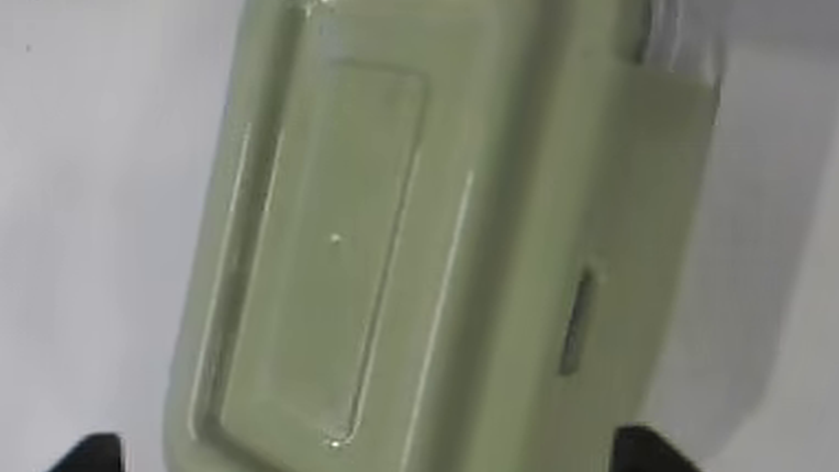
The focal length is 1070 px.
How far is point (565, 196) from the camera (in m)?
0.174
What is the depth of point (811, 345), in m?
0.196
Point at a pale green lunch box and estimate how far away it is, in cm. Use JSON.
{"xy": [464, 141], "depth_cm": 18.3}
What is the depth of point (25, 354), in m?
0.413
